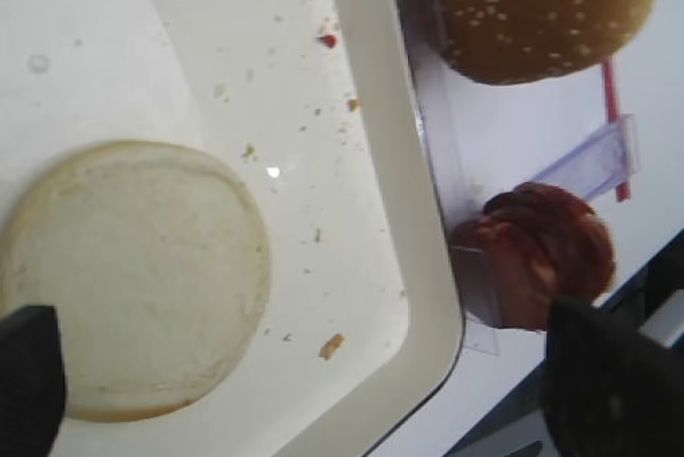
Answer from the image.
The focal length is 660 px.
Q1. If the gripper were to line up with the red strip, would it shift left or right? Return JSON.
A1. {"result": "right"}

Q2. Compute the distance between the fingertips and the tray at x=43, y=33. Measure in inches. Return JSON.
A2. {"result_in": 5.2}

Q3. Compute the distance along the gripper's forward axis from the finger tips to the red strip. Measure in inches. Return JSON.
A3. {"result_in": 11.1}

